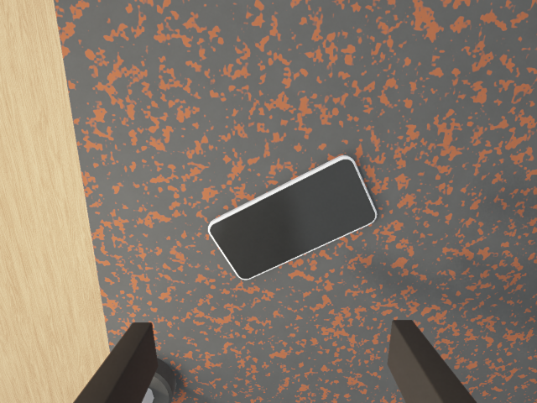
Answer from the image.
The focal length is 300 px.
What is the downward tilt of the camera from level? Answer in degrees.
70
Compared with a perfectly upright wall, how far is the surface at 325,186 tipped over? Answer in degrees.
90
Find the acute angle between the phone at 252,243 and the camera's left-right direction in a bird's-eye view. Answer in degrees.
28
